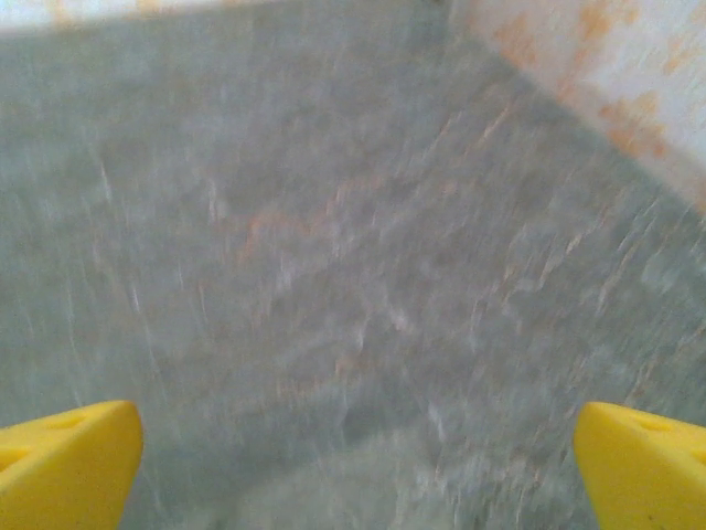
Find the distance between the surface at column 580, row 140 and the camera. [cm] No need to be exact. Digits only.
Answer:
25
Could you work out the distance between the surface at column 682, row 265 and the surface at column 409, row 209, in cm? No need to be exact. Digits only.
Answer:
12
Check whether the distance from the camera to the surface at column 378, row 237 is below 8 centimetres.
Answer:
No
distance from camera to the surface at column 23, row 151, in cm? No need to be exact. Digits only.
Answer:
23
